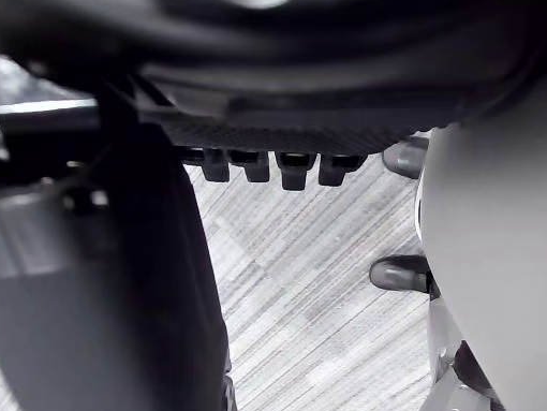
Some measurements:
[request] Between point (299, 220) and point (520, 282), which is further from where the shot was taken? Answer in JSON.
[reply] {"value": "point (299, 220)"}
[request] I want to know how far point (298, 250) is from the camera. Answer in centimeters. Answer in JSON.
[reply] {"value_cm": 63}
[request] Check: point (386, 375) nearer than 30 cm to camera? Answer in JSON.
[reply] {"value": false}
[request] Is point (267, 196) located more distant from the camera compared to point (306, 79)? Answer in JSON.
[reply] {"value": true}
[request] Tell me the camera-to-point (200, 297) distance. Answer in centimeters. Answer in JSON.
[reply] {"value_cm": 7}
